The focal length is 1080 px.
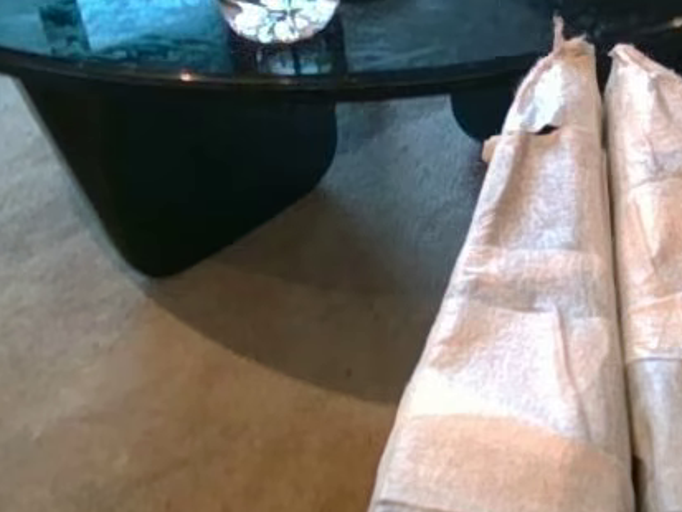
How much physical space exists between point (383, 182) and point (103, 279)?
284 millimetres

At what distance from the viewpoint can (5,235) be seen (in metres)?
1.094

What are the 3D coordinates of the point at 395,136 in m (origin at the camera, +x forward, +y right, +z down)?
(1.147, 0.059, -0.128)

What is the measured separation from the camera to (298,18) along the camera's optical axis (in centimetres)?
54.5

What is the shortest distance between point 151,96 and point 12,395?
487 millimetres

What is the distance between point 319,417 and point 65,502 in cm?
20.4

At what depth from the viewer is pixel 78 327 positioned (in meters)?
1.009

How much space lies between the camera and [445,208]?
3.499ft

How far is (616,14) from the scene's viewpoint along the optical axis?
55.2 centimetres

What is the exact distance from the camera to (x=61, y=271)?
105.7 cm

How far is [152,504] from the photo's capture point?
0.882 meters

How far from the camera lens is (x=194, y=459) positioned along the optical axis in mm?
905

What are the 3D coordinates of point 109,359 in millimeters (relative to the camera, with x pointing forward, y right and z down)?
(982, -196, 87)

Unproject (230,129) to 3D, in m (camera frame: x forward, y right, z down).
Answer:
(0.955, -0.095, -0.112)

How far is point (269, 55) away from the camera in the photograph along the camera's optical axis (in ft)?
1.796
